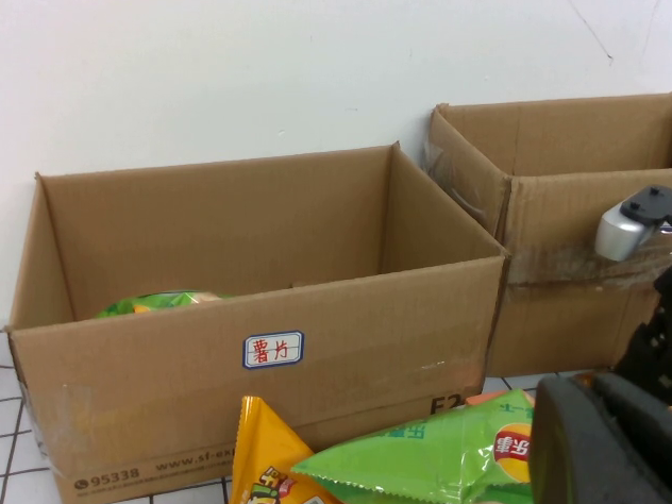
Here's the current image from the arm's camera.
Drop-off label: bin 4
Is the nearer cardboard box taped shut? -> No, its top is open.
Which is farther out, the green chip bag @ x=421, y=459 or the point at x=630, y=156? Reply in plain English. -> Comparing the point at x=630, y=156 and the green chip bag @ x=421, y=459, the more distant object is the point at x=630, y=156.
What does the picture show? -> It shows open cardboard boxes by a white wall with green and orange snack bags in front.
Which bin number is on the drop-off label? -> Bin 4
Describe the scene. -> Two open cardboard boxes stand against a white wall, the nearer one with a small blue-bordered label on its front. Colourful snack bags, mostly green and orange, lie in front of it, and another green one is partly visible inside. Dark and silver equipment is at the right edge.
